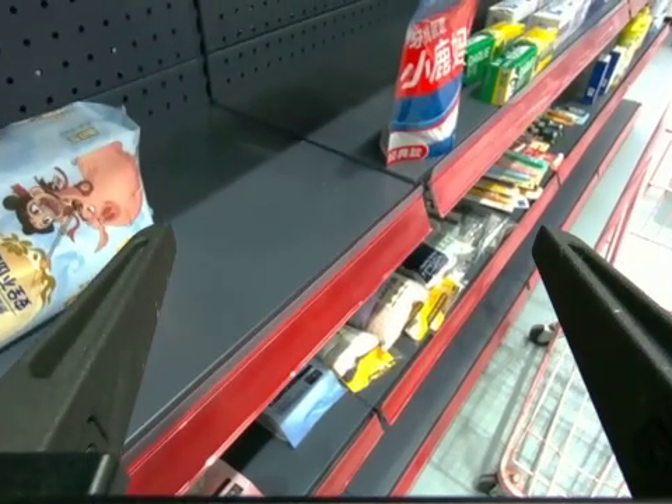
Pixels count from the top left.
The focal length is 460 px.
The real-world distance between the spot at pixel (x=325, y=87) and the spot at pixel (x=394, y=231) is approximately 29 cm.
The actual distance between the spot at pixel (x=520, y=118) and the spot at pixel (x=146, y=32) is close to 44 cm.
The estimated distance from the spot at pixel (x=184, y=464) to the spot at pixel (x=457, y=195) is 35 cm.
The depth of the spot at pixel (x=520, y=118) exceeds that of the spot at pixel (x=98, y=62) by 12 cm.
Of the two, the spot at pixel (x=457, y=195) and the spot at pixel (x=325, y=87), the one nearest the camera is the spot at pixel (x=457, y=195).
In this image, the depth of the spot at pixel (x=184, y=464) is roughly 26 cm.
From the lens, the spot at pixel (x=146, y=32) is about 48 cm away.
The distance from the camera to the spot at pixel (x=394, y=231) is 40 cm.
